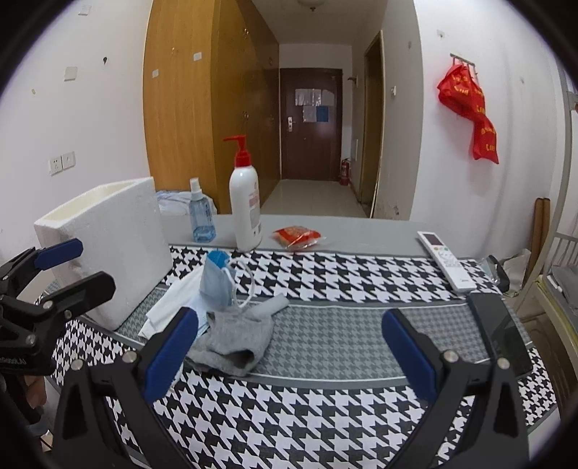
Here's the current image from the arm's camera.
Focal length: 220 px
- ok so the point at x=375, y=209 and the point at x=323, y=388, which one is further away from the camera in this shot
Tell me briefly.
- The point at x=375, y=209 lies farther out.
- What depth does the camera see the point at x=352, y=64 at? Tell me briefly.
- 2.58 m from the camera.
- Give the depth of the point at x=385, y=398 relative to the camera. Tell me briefly.
- Estimated at 0.16 m.
- which is deeper the point at x=404, y=219 or the point at x=340, y=415
Tell me briefly.
- The point at x=404, y=219, I'd say.
- need distance the point at x=169, y=205 to the point at x=352, y=64
Tell me briefly.
- The distance is about 3.48 m.
- The point at x=169, y=205 is less than 0.6 m from camera, true? Yes or no?
- No
- Between the point at x=323, y=388 and the point at x=340, y=415, how far is it? Tell me briefly.
- Somewhere around 0.03 m.
